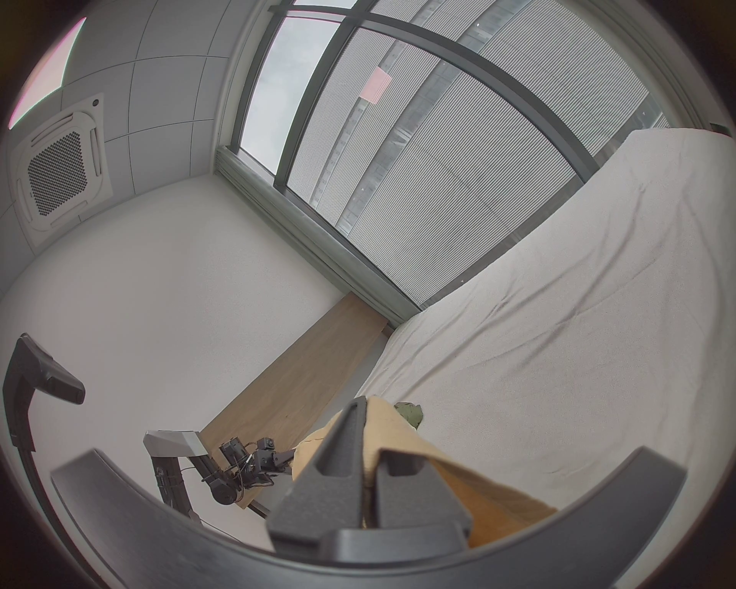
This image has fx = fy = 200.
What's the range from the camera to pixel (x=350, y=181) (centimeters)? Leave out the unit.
128.5
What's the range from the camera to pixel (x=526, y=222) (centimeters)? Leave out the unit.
86.8
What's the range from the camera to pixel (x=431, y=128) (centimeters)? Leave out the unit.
87.6
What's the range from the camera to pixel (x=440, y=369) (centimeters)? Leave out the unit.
64.1
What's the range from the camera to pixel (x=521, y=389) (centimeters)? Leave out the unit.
32.4
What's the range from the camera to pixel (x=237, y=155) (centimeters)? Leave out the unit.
152.4
